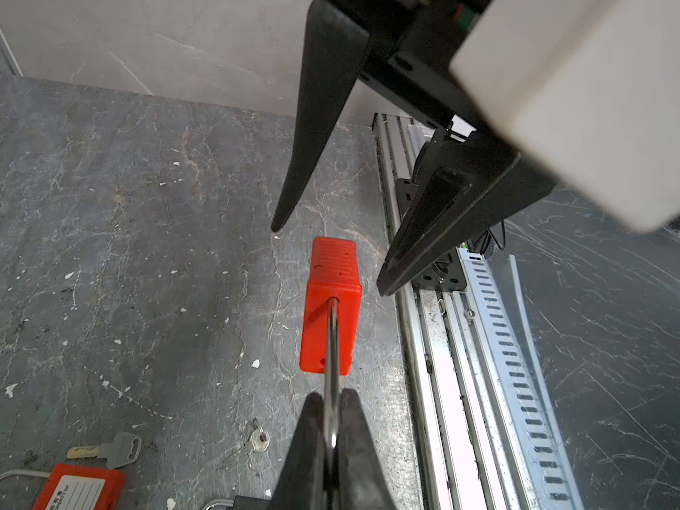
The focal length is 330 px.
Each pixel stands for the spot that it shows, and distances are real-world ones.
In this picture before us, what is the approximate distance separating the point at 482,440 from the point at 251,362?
229 mm

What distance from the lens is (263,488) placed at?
269mm

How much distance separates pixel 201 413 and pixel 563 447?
33.5cm

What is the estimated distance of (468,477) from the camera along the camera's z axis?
0.981 ft

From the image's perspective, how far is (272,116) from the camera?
0.611 m

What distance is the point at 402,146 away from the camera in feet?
1.980

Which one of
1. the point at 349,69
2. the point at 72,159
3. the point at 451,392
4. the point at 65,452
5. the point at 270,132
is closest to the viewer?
the point at 349,69

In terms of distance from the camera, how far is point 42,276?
342 millimetres

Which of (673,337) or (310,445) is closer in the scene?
(310,445)

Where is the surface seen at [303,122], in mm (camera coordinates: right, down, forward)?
(-12, -41, 105)

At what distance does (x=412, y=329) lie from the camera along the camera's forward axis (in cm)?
37.8

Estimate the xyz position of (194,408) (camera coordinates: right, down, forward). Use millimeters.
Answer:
(-128, 125, 294)

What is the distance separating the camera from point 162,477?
262mm

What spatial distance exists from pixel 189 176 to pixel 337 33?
0.447m

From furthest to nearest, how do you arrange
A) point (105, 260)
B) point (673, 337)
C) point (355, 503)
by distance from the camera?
1. point (673, 337)
2. point (105, 260)
3. point (355, 503)

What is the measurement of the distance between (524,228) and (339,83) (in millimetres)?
506

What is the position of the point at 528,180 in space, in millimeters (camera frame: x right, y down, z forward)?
(61, -23, 106)

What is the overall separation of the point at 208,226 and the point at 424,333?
0.973 ft

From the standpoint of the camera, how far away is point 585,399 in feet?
1.174

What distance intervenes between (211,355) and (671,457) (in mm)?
453

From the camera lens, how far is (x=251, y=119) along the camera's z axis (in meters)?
0.593

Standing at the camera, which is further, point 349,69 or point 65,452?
point 65,452

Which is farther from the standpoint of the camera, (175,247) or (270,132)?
(270,132)
